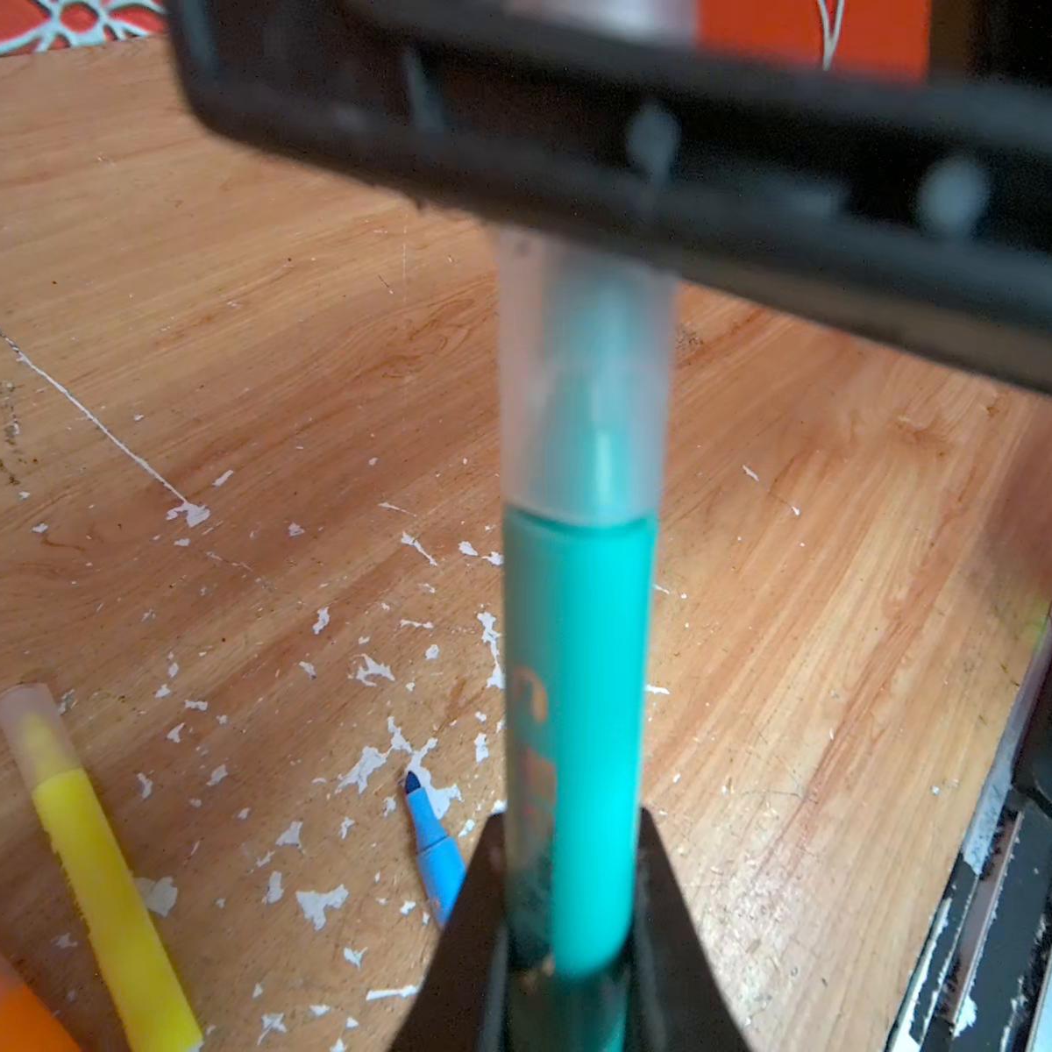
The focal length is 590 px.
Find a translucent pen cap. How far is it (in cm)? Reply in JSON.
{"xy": [24, 710], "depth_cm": 20.6}
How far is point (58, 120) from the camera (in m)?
0.375
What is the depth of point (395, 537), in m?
0.284
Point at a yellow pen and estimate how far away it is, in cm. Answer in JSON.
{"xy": [141, 980], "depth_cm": 18.1}
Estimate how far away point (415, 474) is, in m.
0.304
